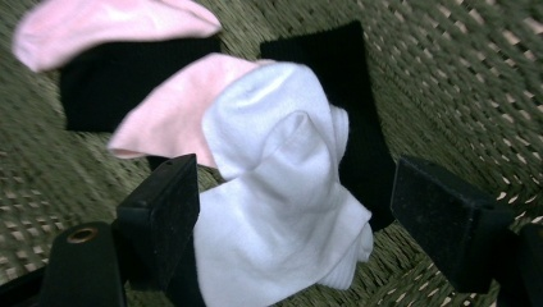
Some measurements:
Say the depth of pixel [329, 46]. I need it in cm.
Around 19.6 centimetres.
Give the depth of pixel [441, 175] relative to the camera. I need it in cm.
It's about 8.1 centimetres away.
Pixel [44, 143] is how far from the camera in cm?
I'd estimate 21.5 centimetres.
which one closer to camera, pixel [501, 50] or pixel [92, 204]?
It looks like pixel [501, 50] is nearer.
